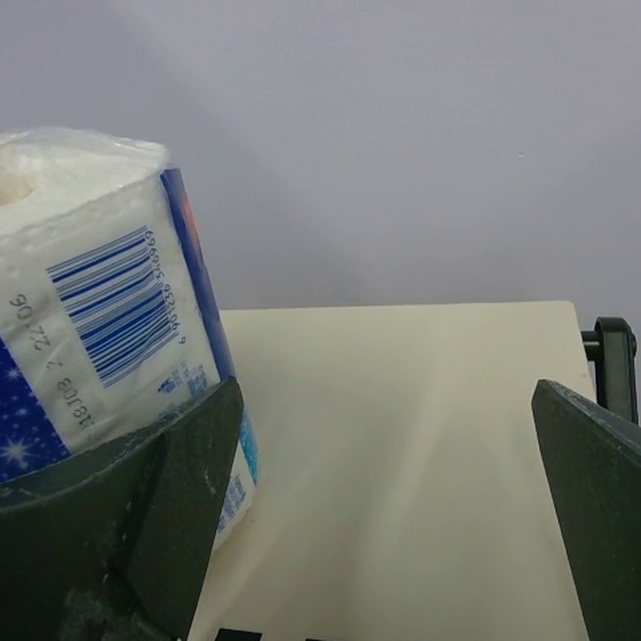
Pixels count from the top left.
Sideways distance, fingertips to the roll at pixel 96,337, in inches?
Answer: 2.3 in left
